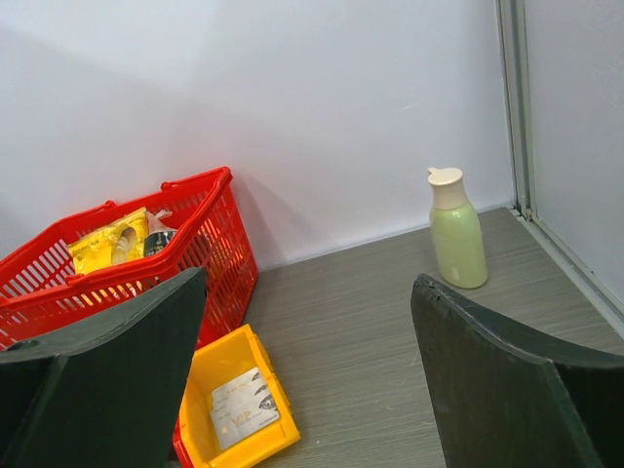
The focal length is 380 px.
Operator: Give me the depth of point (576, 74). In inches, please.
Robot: 18.7in
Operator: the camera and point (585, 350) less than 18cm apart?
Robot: yes
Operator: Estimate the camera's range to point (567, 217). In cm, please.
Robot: 58.8cm
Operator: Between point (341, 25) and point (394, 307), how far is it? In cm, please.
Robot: 46.4cm
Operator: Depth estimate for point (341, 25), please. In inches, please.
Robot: 24.5in
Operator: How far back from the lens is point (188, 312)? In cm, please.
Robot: 13.1cm
